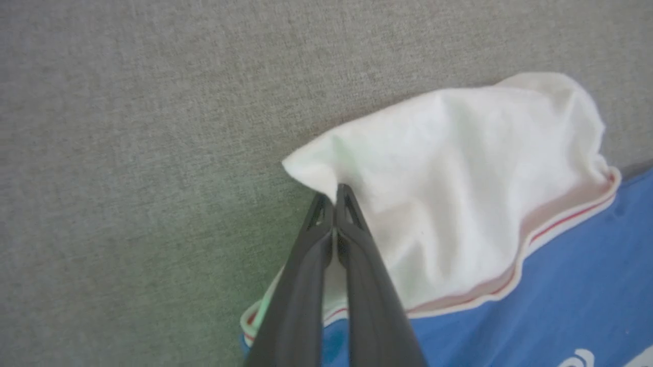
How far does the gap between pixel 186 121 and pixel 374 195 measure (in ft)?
0.259

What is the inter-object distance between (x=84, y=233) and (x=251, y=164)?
6.9cm

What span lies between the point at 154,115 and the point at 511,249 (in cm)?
15.8

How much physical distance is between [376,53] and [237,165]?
0.232 feet

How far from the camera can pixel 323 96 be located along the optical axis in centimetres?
9.8

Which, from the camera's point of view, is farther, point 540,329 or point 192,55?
point 540,329

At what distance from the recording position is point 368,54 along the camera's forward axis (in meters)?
0.099

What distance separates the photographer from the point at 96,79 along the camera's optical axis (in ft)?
0.294

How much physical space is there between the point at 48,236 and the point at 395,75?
0.150 m

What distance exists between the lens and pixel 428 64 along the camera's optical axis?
10.2 cm

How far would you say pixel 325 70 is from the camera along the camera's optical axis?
0.320 ft

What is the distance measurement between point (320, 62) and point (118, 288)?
4.67 inches

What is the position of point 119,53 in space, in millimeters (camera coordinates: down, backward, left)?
(-46, -90, 78)

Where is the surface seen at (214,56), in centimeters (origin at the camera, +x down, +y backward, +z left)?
(-4.5, -9.4, 4.2)

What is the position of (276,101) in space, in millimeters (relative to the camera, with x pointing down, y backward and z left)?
(-28, -96, 19)

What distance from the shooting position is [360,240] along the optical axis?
0.074 metres

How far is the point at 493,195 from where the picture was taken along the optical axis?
106mm

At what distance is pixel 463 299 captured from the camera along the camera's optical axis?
0.108m

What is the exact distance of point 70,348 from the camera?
3.64 inches
